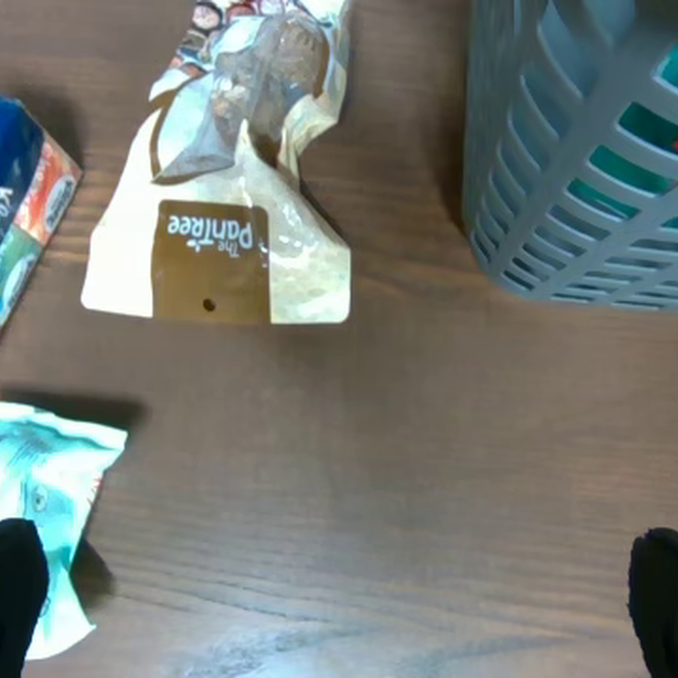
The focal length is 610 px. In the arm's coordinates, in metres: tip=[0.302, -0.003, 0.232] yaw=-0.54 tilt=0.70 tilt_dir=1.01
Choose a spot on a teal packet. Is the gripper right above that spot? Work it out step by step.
Teal packet: pixel (51, 452)
Going straight down, the gripper lands at: (322, 508)
Gap right in the picture ≈ -0.132 m
Gap up in the picture ≈ 0.026 m
Picture right, in the arm's axes = (cos(yaw), sin(yaw)) = (cos(-0.54), sin(-0.54)) = (0.858, -0.514)
Picture up, in the arm's axes = (-sin(yaw), cos(yaw)) = (0.514, 0.858)
Move = gap right × picture right + gap up × picture up = -0.132 × (0.858, -0.514) + 0.026 × (0.514, 0.858) = (-0.100, 0.090) m
Goal = tip + move = (0.302, -0.003) + (-0.100, 0.090) = (0.202, 0.087) m
Length of the move = √((-0.100)² + 0.090²) = 0.135 m
Lined up (within 0.02 m)? 0.135 ≥ 0.02, so no
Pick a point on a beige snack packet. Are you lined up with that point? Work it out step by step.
Beige snack packet: pixel (217, 251)
Going straight down, the gripper lands at: (322, 508)
Gap right in the picture ≈ -0.060 m
Gap up in the picture ≈ 0.134 m
Picture right, in the arm's axes = (cos(yaw), sin(yaw)) = (cos(-0.54), sin(-0.54)) = (0.858, -0.514)
Picture up, in the arm's axes = (-sin(yaw), cos(yaw)) = (0.514, 0.858)
Move = gap right × picture right + gap up × picture up = -0.060 × (0.858, -0.514) + 0.134 × (0.514, 0.858) = (0.017, 0.146) m
Goal = tip + move = (0.302, -0.003) + (0.017, 0.146) = (0.319, 0.143) m
Length of the move = √(0.017² + 0.146²) = 0.147 m
Lined up (within 0.02 m)? 0.147 ≥ 0.02, so no
